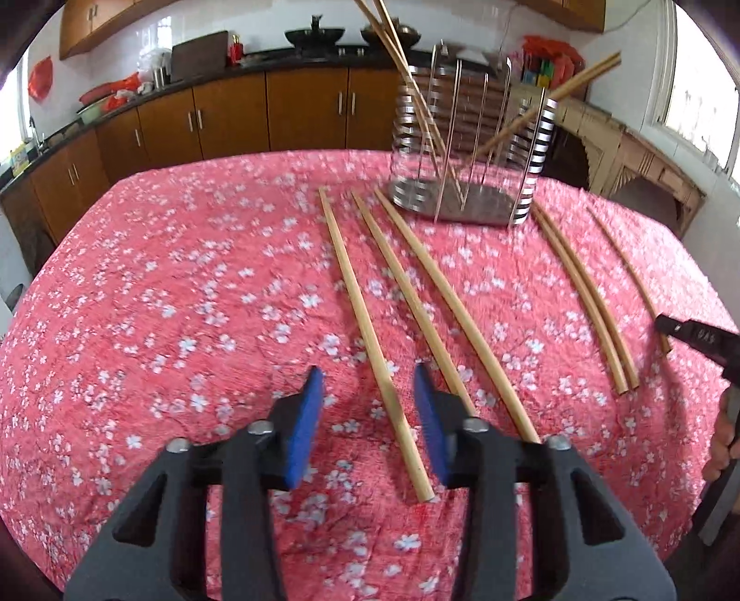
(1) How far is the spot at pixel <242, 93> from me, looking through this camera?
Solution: 36.6 inches
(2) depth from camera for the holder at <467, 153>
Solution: 8.0 inches
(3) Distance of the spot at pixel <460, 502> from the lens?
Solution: 3.7 inches
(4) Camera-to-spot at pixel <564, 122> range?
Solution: 26.2 inches
